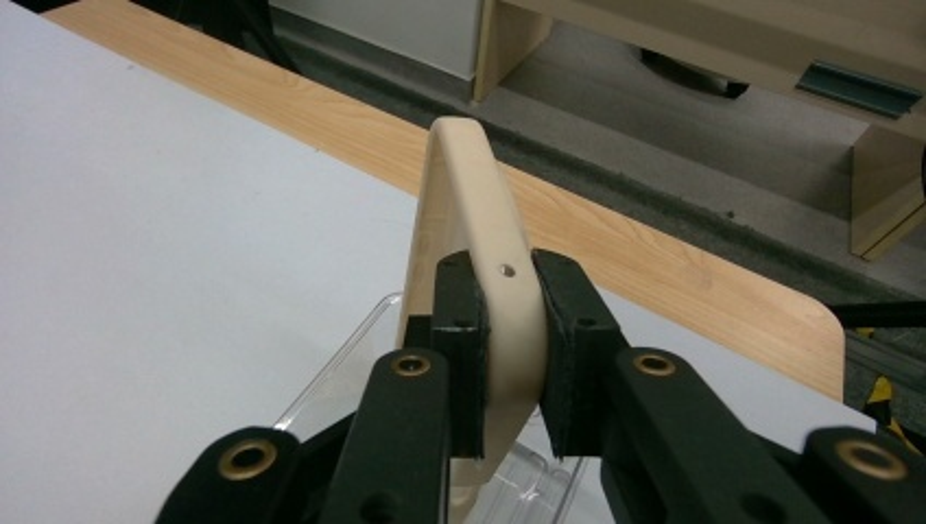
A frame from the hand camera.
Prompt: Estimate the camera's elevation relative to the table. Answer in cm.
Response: 23.9

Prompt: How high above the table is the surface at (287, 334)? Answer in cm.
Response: 0.0

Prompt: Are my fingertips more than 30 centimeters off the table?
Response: no

